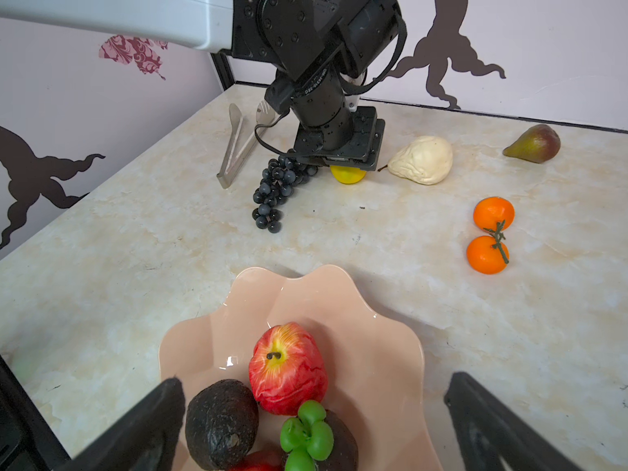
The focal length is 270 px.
**Question:** Would nudging the smooth yellow oval plastic fruit @ (352, 177) rightward in the camera's view give it more room from the dark bumpy avocado @ (221, 419)?
**Answer:** yes

**Question:** Of the smooth yellow oval plastic fruit @ (352, 177) and the dark bumpy avocado @ (221, 419), is the dark bumpy avocado @ (221, 419) the one that isn't nearer the camera?
**Answer:** no

**Question:** Suppose something hits the dark bumpy avocado @ (221, 419) on the side next to the smooth yellow oval plastic fruit @ (352, 177). Does the dark bumpy avocado @ (221, 419) move left or right in the image?
**Answer:** left

